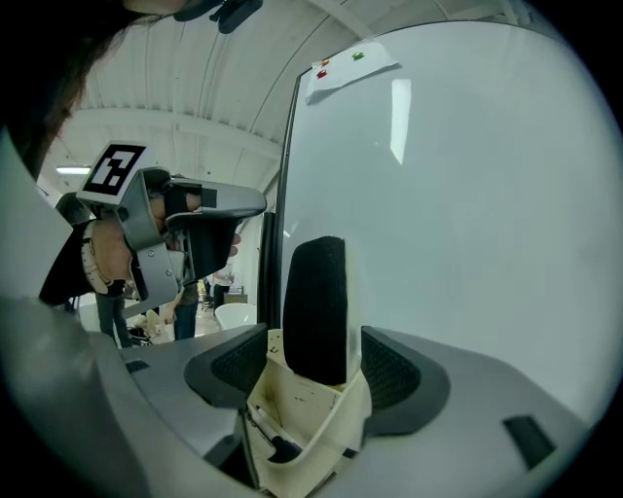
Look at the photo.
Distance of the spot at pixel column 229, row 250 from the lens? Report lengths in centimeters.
16.3 centimeters

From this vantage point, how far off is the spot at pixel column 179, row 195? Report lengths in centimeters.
10.3 centimeters

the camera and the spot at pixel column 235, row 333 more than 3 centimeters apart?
Yes

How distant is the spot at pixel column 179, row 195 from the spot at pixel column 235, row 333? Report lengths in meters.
0.129 meters

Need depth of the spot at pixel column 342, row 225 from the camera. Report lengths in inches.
5.9 inches

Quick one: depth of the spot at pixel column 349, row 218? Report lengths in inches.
5.7 inches

